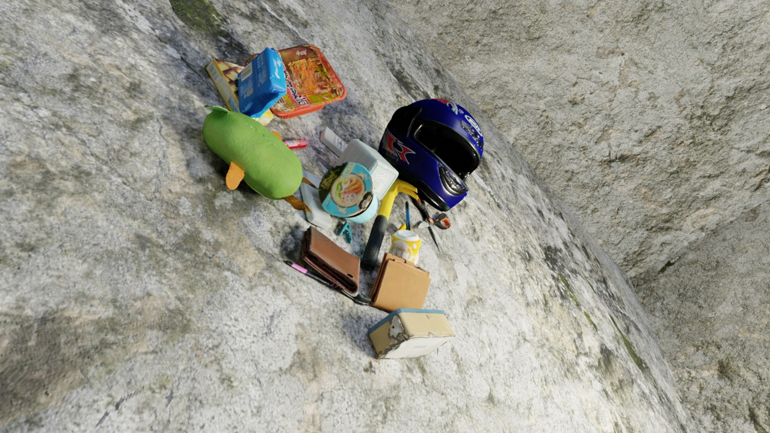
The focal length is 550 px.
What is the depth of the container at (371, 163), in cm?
123.1
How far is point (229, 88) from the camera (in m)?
1.093
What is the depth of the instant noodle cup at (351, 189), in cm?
110.9
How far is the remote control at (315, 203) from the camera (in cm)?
109.1
